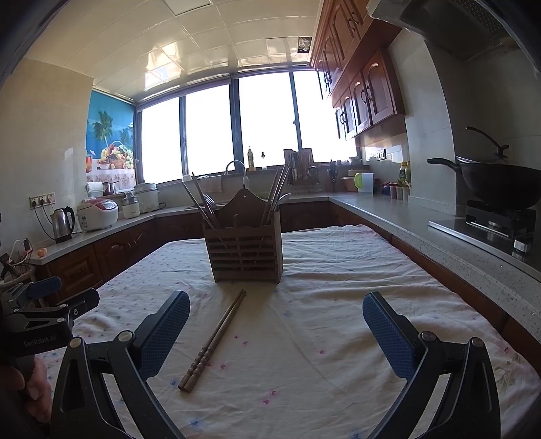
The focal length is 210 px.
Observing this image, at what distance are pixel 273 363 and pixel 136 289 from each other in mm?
366

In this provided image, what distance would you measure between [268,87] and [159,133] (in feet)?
4.720

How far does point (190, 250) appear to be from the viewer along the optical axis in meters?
0.663

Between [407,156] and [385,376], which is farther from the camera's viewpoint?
[407,156]

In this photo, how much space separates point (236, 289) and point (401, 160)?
1.442 m

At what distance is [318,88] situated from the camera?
1810mm

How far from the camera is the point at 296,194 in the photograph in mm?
1843

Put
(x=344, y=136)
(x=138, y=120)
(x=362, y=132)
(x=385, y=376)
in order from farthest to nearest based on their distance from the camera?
(x=138, y=120) > (x=344, y=136) > (x=362, y=132) > (x=385, y=376)

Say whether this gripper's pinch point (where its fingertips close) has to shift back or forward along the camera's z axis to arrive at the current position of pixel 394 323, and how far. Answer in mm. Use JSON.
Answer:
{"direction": "back", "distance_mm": 56}

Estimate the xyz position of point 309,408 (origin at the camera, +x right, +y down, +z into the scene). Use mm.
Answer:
(32, 162, 137)

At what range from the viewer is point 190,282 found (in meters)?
0.423

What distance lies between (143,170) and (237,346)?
272.4 cm

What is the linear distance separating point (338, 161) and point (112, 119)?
2.553 metres

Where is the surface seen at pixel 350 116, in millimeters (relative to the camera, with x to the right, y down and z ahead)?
(620, -955, 1449)

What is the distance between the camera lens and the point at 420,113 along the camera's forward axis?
641 mm

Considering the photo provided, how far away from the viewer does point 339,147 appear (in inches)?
78.91

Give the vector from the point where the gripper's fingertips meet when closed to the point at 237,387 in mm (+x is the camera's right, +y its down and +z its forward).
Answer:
(-40, 125, 40)

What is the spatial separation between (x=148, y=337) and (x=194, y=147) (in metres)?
2.482

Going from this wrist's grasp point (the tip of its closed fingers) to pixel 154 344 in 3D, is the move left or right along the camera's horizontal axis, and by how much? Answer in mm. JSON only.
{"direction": "left", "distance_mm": 50}

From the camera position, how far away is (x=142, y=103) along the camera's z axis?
6.348 feet

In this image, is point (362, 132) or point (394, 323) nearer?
point (394, 323)

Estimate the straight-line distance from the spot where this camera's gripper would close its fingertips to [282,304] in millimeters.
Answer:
213

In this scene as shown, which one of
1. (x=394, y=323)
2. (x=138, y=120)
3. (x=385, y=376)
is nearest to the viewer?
(x=394, y=323)

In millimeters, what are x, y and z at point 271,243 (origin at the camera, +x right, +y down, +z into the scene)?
(-7, 22, 387)

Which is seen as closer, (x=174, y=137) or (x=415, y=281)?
(x=415, y=281)

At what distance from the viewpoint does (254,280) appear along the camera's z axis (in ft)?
1.367

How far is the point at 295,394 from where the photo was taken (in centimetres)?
15.7
